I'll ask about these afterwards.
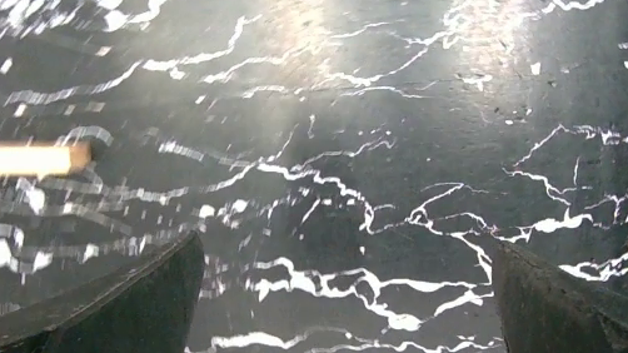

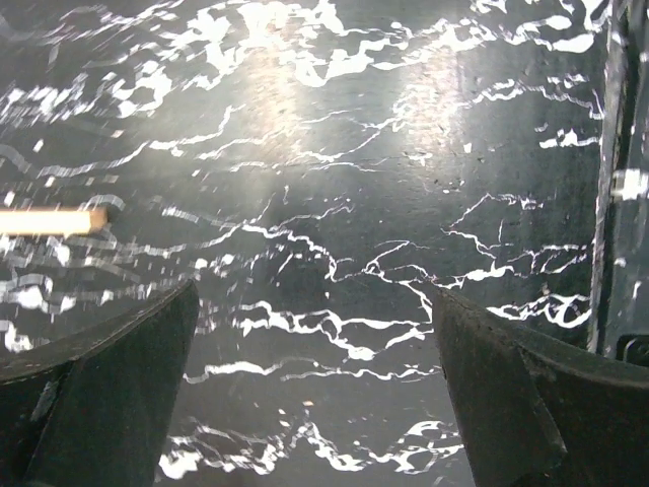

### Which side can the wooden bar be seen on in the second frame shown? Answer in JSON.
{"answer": "left"}

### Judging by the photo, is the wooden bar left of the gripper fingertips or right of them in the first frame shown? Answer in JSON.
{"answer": "left"}

